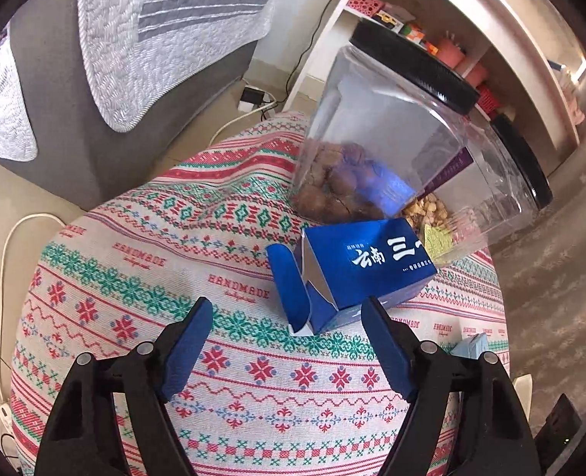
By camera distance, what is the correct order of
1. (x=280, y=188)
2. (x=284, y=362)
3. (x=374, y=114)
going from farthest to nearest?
(x=280, y=188) > (x=284, y=362) > (x=374, y=114)

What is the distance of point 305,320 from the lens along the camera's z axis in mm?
138

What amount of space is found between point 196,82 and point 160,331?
482 millimetres

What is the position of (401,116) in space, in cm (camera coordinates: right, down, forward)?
(5.8, -6.5, 10.4)

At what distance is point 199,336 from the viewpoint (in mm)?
89

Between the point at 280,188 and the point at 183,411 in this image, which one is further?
the point at 280,188

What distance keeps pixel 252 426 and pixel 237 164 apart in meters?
0.23

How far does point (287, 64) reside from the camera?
2.385 feet

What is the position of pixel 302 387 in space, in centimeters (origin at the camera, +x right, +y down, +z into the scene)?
(0.6, 9.3, 12.6)

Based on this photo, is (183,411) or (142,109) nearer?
(183,411)

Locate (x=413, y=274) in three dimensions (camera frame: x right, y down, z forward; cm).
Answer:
(8.1, 2.4, 14.2)

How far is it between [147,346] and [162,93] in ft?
1.21

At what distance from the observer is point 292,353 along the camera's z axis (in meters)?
0.14

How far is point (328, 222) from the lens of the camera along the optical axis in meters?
0.20

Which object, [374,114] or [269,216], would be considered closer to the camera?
[374,114]

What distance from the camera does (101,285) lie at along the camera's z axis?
10.6cm

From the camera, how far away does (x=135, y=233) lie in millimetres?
143

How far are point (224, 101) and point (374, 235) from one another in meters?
0.72

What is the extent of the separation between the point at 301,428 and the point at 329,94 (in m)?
0.21

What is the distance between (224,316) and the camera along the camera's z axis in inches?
5.14

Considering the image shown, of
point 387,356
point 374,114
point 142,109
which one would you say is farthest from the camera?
point 142,109

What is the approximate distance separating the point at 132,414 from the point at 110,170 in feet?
1.11

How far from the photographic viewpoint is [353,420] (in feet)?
0.41
